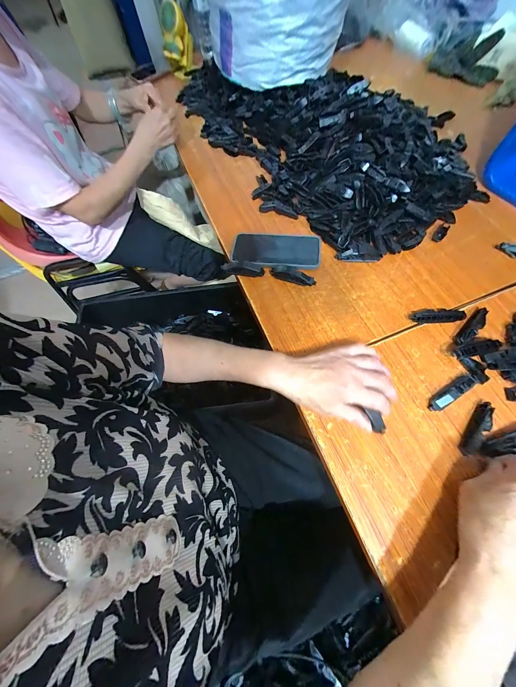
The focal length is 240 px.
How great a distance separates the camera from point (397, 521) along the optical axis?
11.47 inches

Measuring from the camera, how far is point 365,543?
285 millimetres

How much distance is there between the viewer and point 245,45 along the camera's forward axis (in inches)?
21.07

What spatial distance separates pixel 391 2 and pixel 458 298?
1.147 m

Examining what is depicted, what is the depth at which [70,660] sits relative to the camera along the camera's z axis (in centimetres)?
12.9

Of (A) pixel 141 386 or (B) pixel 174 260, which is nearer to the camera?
(A) pixel 141 386

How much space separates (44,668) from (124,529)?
74 mm

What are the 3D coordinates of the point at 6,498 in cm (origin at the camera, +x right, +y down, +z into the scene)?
(-12.9, 8.0, 12.6)

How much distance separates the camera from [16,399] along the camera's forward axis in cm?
17.2

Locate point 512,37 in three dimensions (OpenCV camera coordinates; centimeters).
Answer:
(68.7, -83.0, 66.2)

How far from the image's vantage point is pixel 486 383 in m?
0.351

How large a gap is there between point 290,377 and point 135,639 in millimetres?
252

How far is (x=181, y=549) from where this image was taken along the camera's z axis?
0.230m

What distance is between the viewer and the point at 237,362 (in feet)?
1.125

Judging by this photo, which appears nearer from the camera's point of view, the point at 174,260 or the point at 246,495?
the point at 246,495

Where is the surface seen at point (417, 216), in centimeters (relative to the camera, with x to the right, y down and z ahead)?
(30.8, -24.7, 47.3)

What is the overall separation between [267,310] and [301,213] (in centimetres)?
24.3

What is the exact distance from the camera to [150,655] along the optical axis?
15.8 cm

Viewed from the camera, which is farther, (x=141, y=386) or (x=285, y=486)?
(x=285, y=486)

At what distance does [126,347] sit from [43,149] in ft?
1.635

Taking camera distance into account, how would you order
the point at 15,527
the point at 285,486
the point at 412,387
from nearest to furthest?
the point at 15,527 → the point at 412,387 → the point at 285,486

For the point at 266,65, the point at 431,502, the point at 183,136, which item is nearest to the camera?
the point at 431,502

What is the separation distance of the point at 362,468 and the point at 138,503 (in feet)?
0.855
